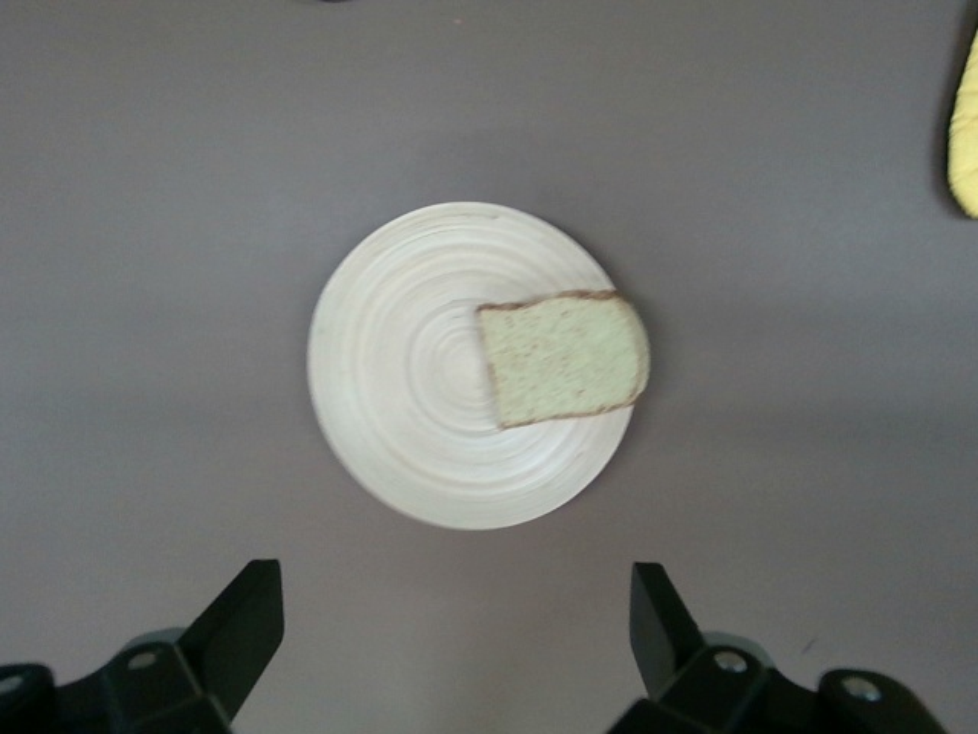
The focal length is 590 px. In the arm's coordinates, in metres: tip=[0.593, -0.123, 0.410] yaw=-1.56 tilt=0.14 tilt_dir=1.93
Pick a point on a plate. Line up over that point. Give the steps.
Plate: pixel (399, 373)
Spot straight below the gripper: (537, 385)
Offset right in the image ≈ -0.135 m
Offset up in the image ≈ 0.006 m
Image right, in the arm's axes = (cos(yaw), sin(yaw)) = (cos(-1.56), sin(-1.56)) = (0.011, -1.000)
Image up, in the arm's axes = (-sin(yaw), cos(yaw)) = (1.000, 0.011)
Move = offset right × image right + offset up × image up = -0.135 × (0.011, -1.000) + 0.006 × (1.000, 0.011) = (0.005, 0.135) m
Target = tip + move = (0.593, -0.123) + (0.005, 0.135) = (0.598, 0.012) m
Length of the move = √(0.005² + 0.135²) = 0.135 m
Lined up before the move (within 0.02 m)? 0.135 ≥ 0.02, so no
